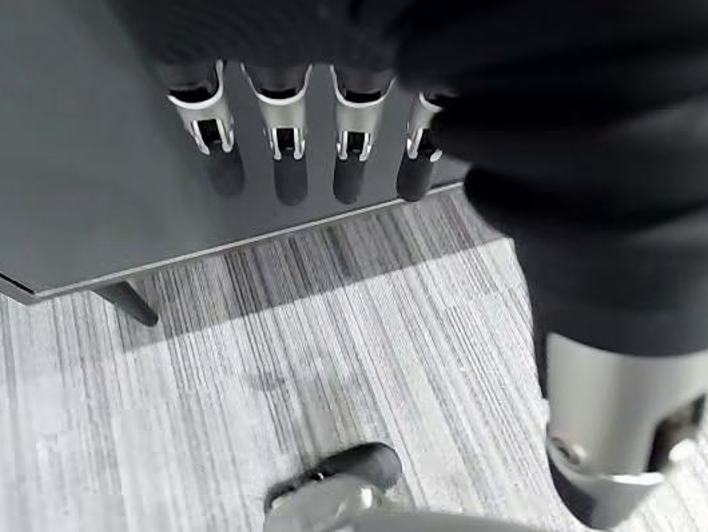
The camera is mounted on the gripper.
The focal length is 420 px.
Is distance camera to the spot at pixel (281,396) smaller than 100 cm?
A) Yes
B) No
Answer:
A
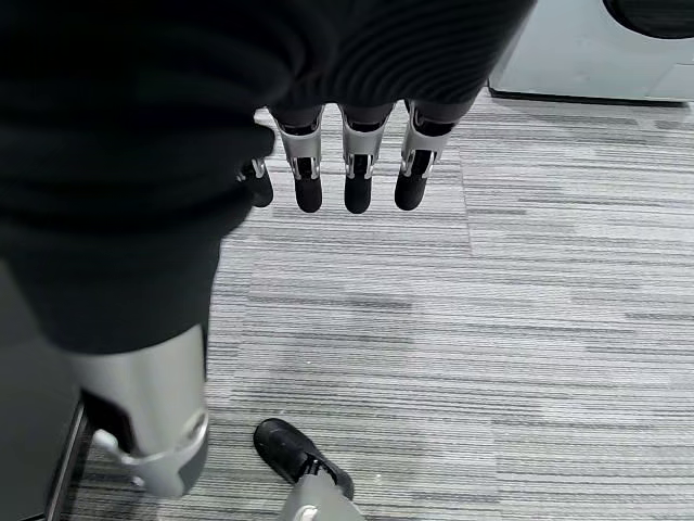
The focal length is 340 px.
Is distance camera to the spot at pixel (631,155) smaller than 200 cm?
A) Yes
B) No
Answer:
A
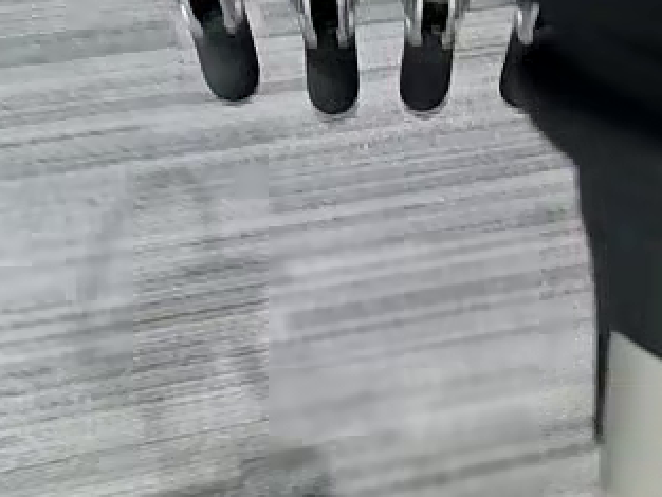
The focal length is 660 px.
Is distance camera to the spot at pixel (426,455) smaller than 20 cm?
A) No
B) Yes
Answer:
A
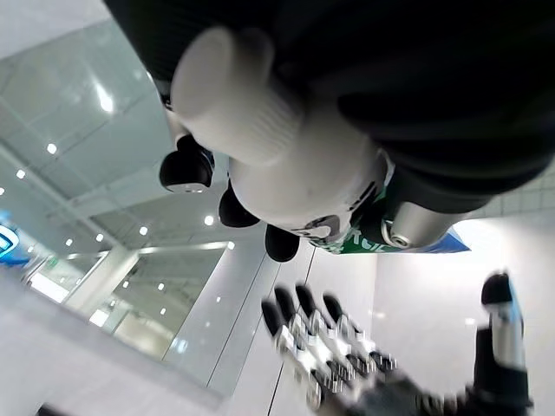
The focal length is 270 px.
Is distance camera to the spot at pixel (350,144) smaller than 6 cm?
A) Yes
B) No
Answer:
B
